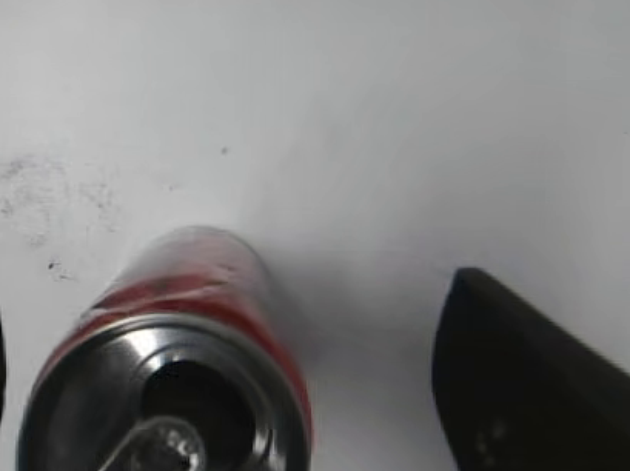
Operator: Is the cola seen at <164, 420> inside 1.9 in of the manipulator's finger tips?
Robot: Yes.
